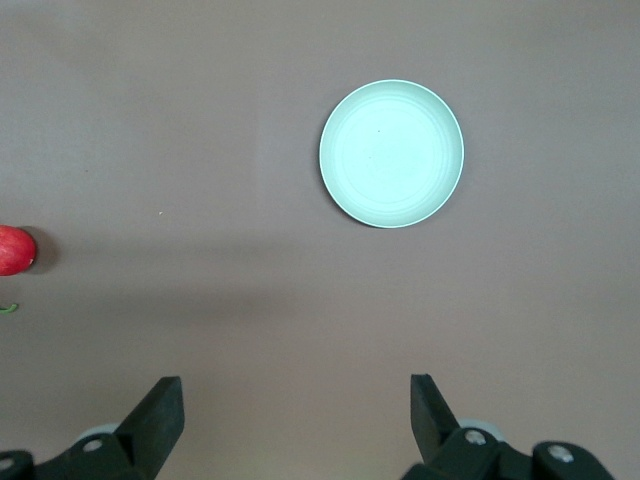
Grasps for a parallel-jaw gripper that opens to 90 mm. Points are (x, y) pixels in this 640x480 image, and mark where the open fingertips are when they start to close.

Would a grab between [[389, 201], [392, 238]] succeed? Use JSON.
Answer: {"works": true}

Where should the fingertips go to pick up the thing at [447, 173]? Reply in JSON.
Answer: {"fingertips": [[409, 201], [419, 226]]}

